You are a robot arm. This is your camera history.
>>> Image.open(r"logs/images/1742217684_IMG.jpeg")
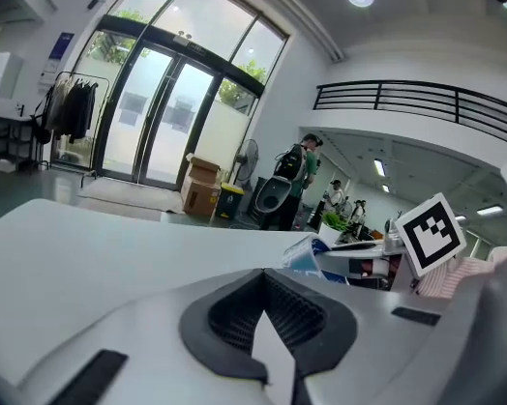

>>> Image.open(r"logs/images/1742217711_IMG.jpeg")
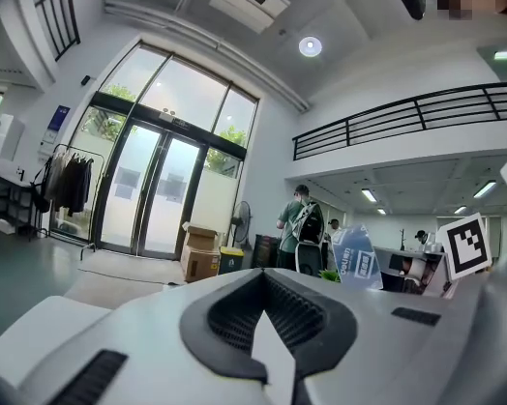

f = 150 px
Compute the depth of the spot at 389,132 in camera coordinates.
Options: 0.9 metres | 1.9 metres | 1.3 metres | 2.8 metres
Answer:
1.9 metres
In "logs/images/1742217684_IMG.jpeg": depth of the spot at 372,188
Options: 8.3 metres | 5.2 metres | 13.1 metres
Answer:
5.2 metres
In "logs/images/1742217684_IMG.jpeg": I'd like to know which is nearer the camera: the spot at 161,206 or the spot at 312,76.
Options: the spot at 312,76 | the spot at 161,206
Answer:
the spot at 161,206
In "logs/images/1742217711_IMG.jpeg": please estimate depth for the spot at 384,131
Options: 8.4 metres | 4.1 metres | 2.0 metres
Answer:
2.0 metres
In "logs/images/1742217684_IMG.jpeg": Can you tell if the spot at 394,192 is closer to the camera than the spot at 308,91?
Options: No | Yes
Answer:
No
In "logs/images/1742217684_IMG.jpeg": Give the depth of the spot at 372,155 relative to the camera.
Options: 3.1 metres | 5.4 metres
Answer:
3.1 metres
